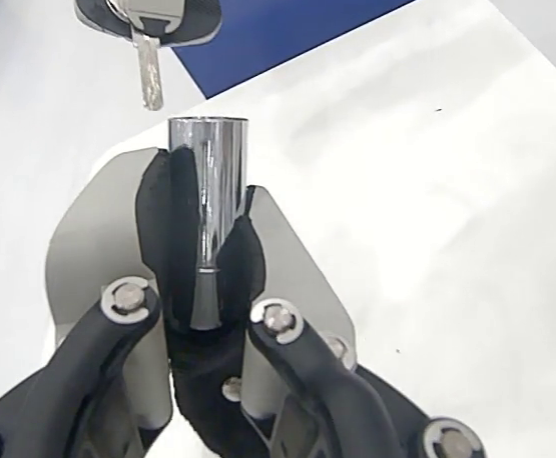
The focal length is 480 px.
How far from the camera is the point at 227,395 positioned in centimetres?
11.4

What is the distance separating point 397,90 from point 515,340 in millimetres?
309

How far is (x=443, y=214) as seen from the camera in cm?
45.6

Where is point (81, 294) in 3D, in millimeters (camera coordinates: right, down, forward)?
(-37, 12, 87)

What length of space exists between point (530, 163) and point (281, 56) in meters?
0.422

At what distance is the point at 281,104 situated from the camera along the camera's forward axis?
0.635m

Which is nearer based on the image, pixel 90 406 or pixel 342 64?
pixel 90 406

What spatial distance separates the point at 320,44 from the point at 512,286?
48.6cm

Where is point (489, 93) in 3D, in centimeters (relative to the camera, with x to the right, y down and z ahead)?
(21.6, -13.9, 51.2)

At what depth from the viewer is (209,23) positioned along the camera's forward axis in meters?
0.190

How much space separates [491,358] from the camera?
375 millimetres

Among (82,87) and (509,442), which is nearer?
(509,442)

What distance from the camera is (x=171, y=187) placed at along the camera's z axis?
116 mm

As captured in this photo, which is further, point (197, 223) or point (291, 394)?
point (197, 223)

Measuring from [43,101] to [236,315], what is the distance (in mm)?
2684

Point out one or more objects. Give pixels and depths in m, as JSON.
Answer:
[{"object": "lock", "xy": [207, 184], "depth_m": 0.113}]

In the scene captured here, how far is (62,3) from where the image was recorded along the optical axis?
3175 millimetres

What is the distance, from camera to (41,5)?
3.364m
